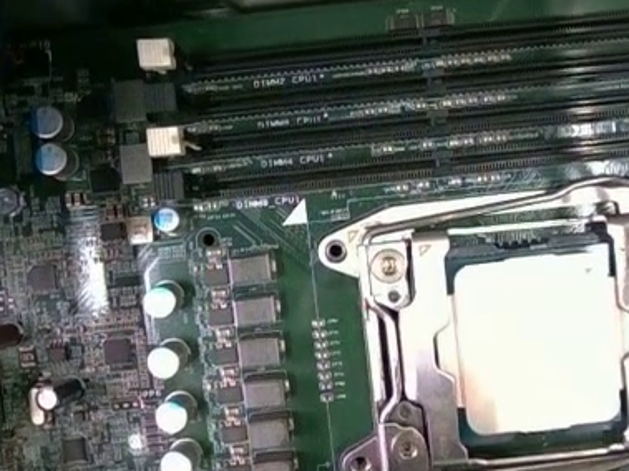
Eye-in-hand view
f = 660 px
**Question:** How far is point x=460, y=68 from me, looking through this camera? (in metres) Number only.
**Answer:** 0.164

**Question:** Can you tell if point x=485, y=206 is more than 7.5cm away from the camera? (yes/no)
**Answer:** Yes

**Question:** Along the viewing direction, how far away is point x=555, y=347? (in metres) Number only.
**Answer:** 0.158

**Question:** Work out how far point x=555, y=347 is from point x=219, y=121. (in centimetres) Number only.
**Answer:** 10.0

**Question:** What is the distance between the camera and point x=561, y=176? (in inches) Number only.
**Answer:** 6.4

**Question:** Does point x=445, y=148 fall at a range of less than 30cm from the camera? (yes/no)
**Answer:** Yes

